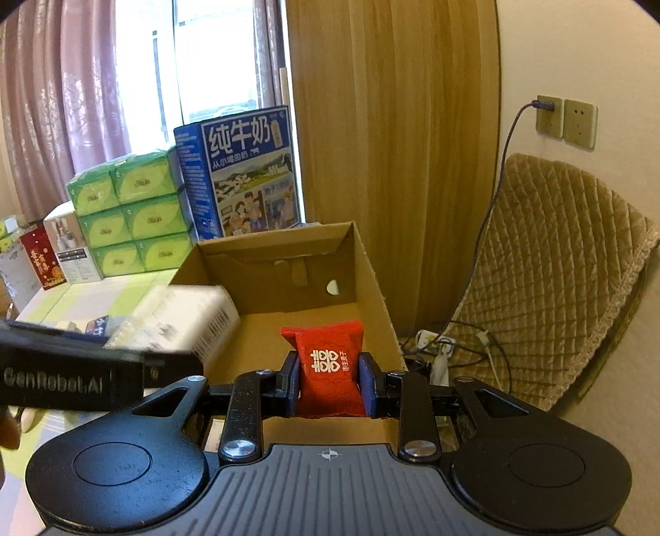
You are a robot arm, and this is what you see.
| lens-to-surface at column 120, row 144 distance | 46.2 inches. |
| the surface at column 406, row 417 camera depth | 2.7 inches. |
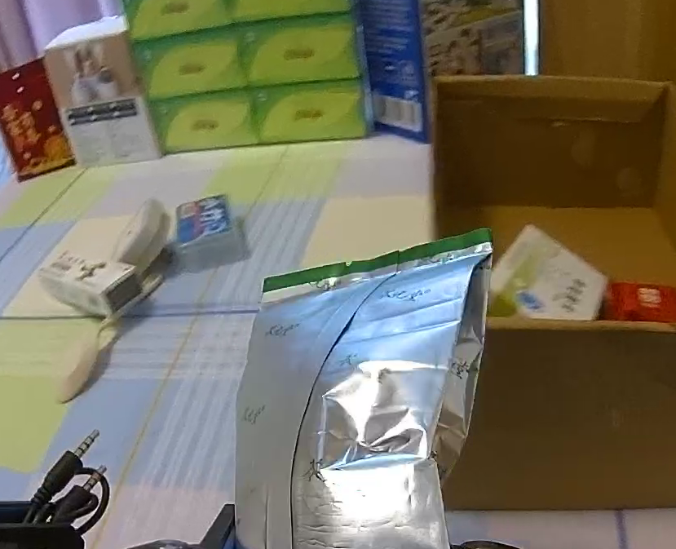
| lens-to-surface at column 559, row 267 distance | 15.7 inches. |
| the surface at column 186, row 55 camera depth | 26.7 inches. |
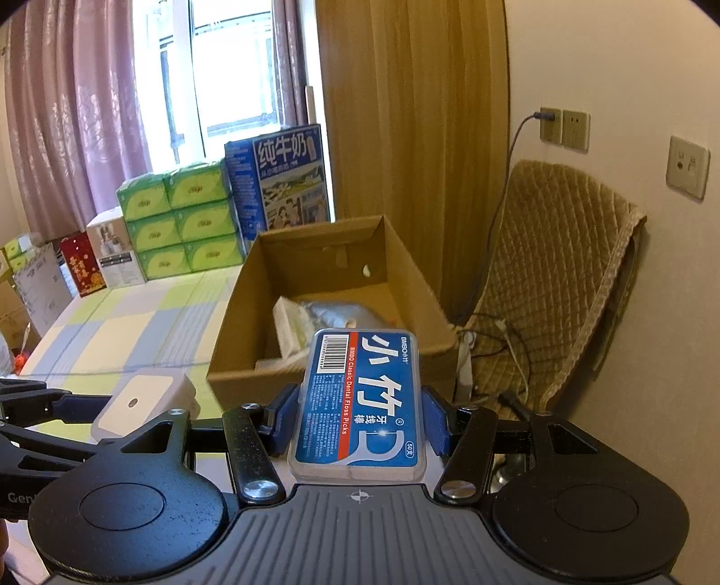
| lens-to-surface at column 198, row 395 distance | 16.3 inches. |
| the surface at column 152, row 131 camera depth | 50.0 inches. |
